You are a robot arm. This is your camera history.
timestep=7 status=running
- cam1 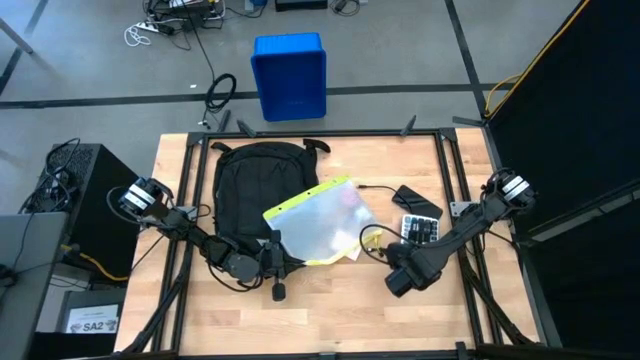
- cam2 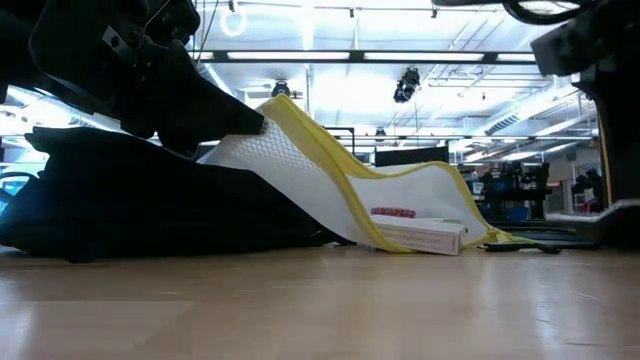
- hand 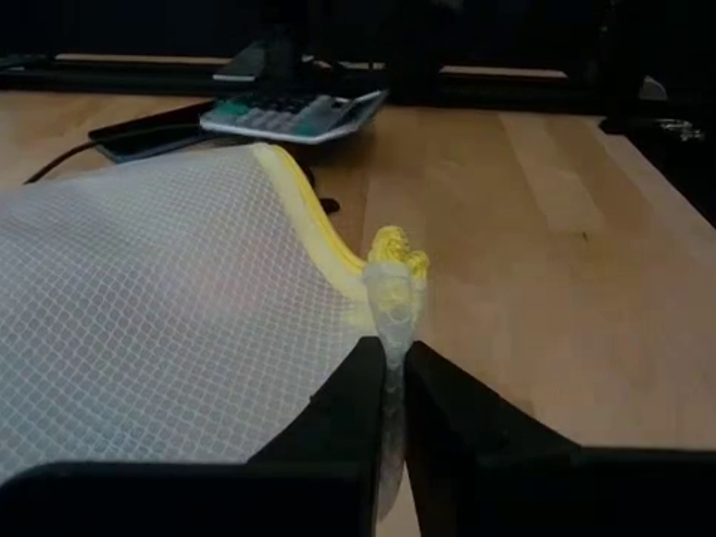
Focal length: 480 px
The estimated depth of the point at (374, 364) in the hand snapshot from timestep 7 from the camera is 8.6 centimetres.
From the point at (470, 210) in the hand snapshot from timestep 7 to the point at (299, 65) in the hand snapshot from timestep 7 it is 29.0 centimetres.
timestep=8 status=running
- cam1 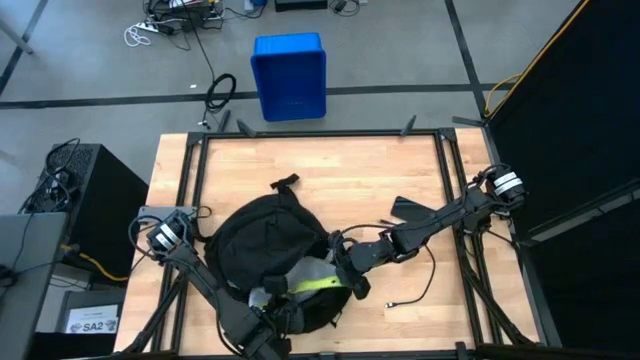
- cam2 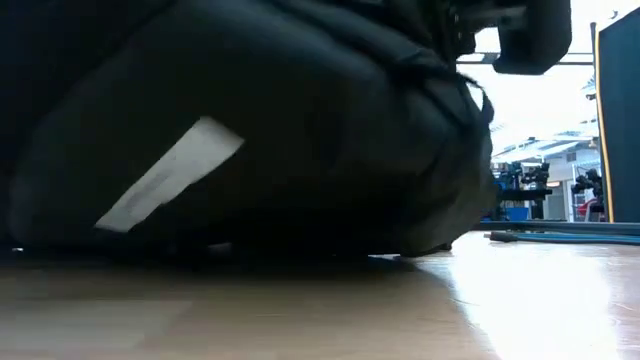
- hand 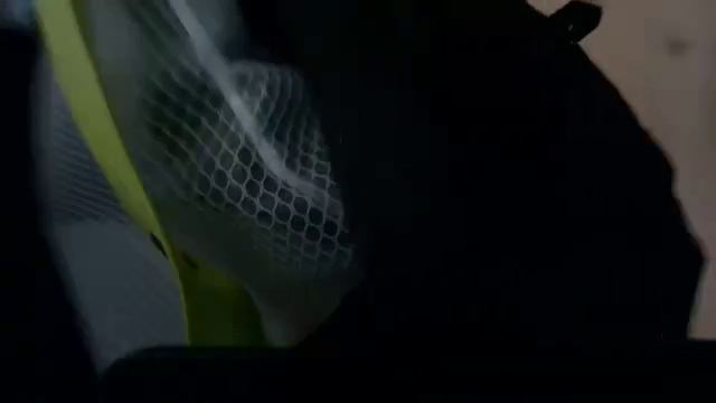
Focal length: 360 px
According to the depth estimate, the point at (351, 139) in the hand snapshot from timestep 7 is 48.1 centimetres from the camera.
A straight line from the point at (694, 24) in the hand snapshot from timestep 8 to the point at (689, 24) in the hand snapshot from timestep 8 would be 0.2 centimetres long.
